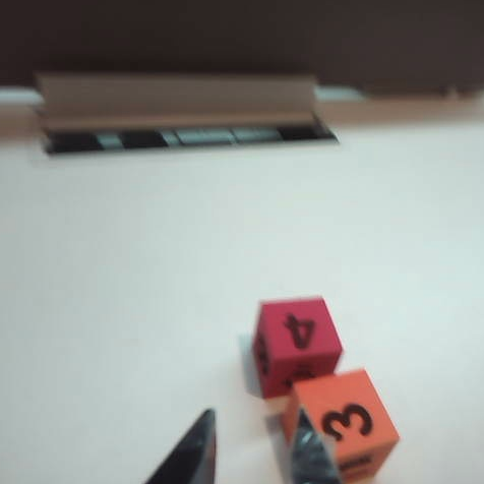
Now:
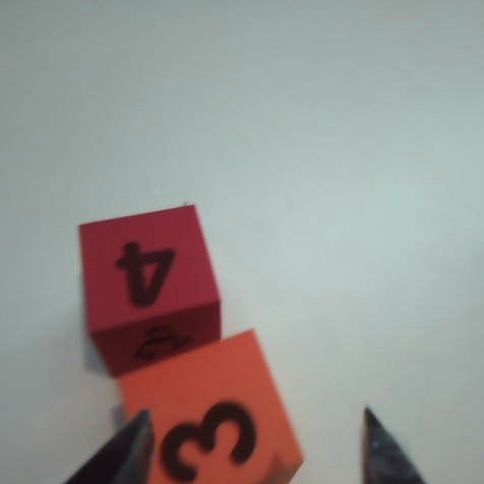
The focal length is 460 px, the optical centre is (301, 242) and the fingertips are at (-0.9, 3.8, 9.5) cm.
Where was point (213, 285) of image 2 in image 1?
[338, 341]
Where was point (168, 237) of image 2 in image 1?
[310, 313]
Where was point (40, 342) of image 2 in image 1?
[217, 372]
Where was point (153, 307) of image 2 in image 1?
[307, 350]
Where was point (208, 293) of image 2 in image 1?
[336, 345]
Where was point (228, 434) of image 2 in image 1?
[356, 419]
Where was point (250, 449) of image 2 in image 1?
[369, 429]
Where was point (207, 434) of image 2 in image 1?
[345, 418]
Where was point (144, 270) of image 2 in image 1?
[300, 330]
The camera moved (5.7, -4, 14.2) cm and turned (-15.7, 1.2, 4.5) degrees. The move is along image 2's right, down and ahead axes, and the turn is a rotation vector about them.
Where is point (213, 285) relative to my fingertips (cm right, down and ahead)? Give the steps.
Same point in image 1: (338, 341)
Lens distortion: small
Corrected for the turn = (338, 341) rotated by (15.7, -1.2, -4.5) degrees = (330, 211)
Parallax in x = 330 - 213 = 117 px
Pixels from centre = 330 - 301 = 29 px
Depth = (focal length × move right - pixels from centre × move ahead) / parallax = (460 × 5.7 - 29 × 14.2) / 117 = (2622 - 411.8) / 117 = 2210.2 / 117 = 18.9 cm
Right of the camera = (x - centre x) × depth / focal length = (213 - 301) × 18.9 / 460 = -3.6 cm
Down from the camera = (y - centre y) × depth / focal length = (285 - 242) × 18.9 / 460 = 1.8 cm
Offset = (right, down, depth) - fingertips = (-3.6, 1.8, 18.9) - (-0.9, 3.8, 9.5) = (-2.7, -2.0, 9.4) cm
Is that point where the fingertips would close? no
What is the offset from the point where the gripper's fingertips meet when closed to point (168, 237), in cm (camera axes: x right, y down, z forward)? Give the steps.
Same point in image 1: (310, 313)
Lens distortion: small
Corrected for the turn = (310, 313) rotated by (15.7, -1.2, -4.5) degrees = (301, 186)
Parallax in x = 301 - 168 = 133 px
Pixels from centre = 301 - 301 = 0 px
Depth = (focal length × move right - pixels from centre × move ahead) / parallax = (460 × 5.7 - 0 × 14.2) / 133 = (2622 - 0) / 133 = 2622 / 133 = 19.7 cm
Right of the camera = (x - centre x) × depth / focal length = (168 - 301) × 19.7 / 460 = -5.7 cm
Down from the camera = (y - centre y) × depth / focal length = (237 - 242) × 19.7 / 460 = -0.2 cm
Offset = (right, down, depth) - fingertips = (-5.7, -0.2, 19.7) - (-0.9, 3.8, 9.5) = (-4.8, -4.0, 10.2) cm
Is that point where the fingertips would close? no
